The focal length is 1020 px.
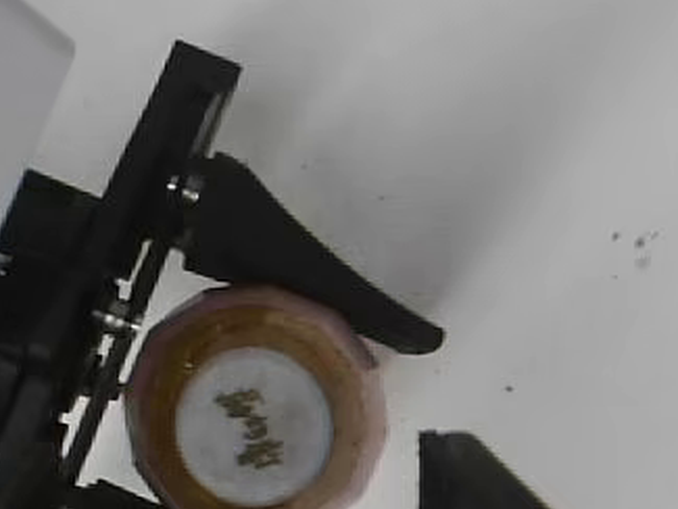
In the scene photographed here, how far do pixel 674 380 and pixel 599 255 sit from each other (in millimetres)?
55

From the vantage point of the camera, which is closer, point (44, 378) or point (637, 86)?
point (44, 378)

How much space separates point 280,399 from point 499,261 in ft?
0.778

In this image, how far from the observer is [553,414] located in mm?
399

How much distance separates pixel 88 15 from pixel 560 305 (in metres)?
0.217

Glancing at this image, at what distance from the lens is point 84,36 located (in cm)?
40.3

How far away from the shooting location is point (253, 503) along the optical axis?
0.580 feet

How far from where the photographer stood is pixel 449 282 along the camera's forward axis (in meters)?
0.402

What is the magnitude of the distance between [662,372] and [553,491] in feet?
0.202

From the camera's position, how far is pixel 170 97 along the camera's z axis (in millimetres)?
241

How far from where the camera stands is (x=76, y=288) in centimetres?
20.2

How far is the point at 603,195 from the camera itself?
0.408m

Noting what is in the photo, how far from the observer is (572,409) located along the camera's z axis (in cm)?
39.9

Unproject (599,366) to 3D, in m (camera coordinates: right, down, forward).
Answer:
(0.100, 0.043, 0.402)

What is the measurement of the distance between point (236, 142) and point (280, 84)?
0.029 m

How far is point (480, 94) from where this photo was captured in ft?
1.344

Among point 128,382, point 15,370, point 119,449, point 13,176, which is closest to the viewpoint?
point 13,176

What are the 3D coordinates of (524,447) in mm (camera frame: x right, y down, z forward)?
(71, 74, 397)

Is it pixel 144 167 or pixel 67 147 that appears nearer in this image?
pixel 144 167

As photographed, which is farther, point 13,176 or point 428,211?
point 428,211

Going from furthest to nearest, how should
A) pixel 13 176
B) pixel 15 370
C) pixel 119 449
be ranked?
pixel 119 449
pixel 15 370
pixel 13 176

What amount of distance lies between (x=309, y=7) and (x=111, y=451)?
191mm

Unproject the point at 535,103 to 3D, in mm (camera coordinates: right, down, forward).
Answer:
(76, -59, 411)
